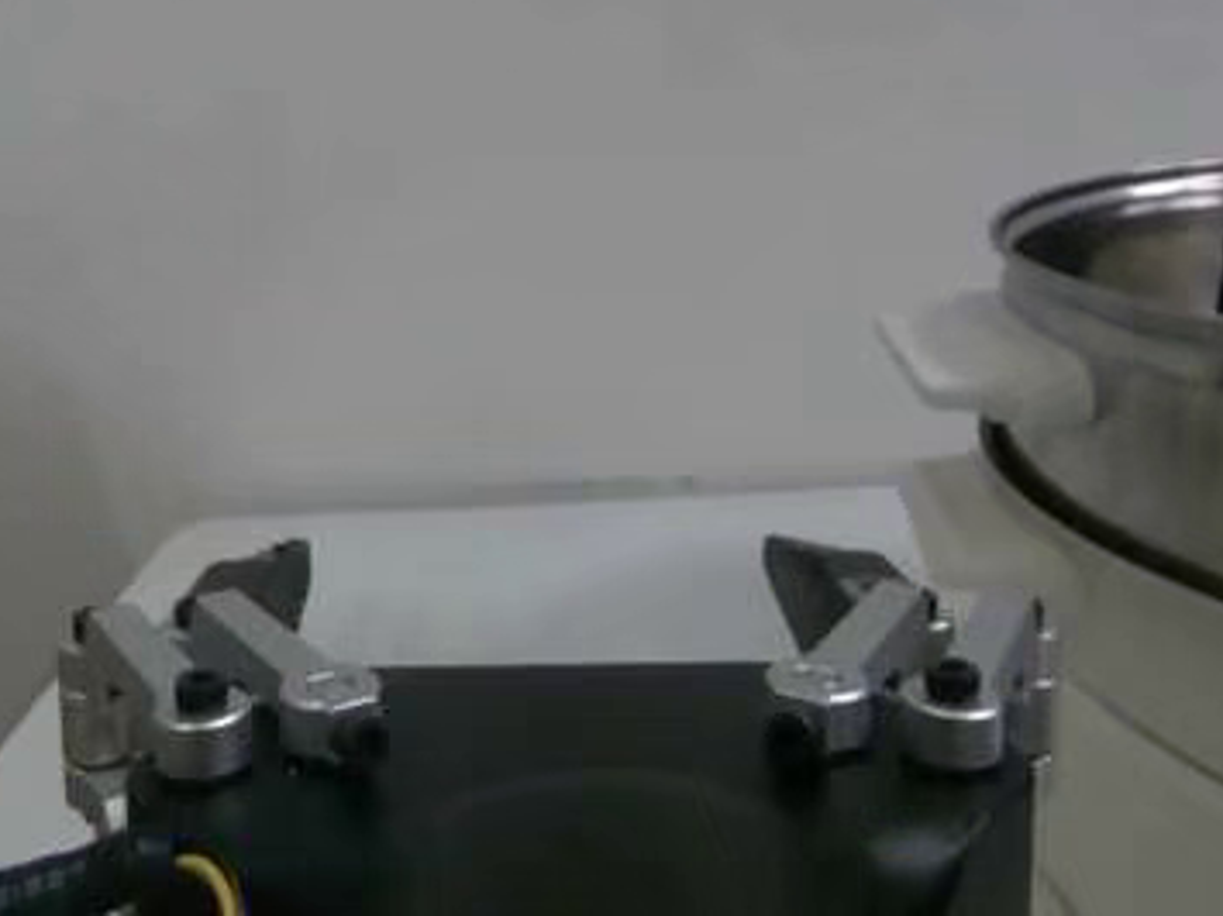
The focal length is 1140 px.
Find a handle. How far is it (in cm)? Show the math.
Position in the image: (990, 366)
Opposite edges: (897, 359), (1080, 359)
Apparent span = 1080 − 897 = 183 px
Actual span ≈ 5.0 cm
Depth = focal length × actual span ÷ apparent span = 1140 × 5.0 ÷ 183 = 31.1 cm
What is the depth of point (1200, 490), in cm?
27.5
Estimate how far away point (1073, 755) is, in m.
0.337
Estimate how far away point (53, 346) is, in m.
0.758
